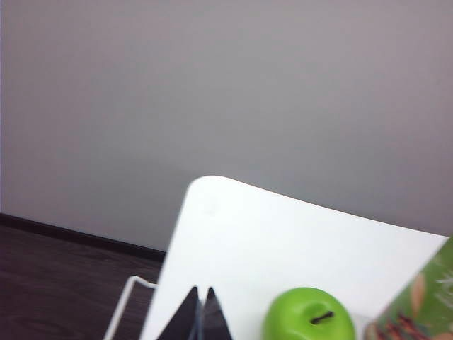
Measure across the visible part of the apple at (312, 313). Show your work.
True span: about 7.0 cm
Opposite edges: (267, 313), (347, 313)
Span in the image = 347 - 267 = 80 px
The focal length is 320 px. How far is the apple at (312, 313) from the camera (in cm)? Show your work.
Distance from the camera = focal length * true span / span in the image = 320 * 7.0 / 80 = 28.0 cm
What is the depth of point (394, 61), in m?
0.679
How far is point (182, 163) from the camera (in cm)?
88.6
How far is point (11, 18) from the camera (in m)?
0.695
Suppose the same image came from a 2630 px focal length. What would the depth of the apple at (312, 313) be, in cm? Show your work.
Distance from the camera = focal length * true span / span in the image = 2630 * 7.0 / 80 = 230.1 cm
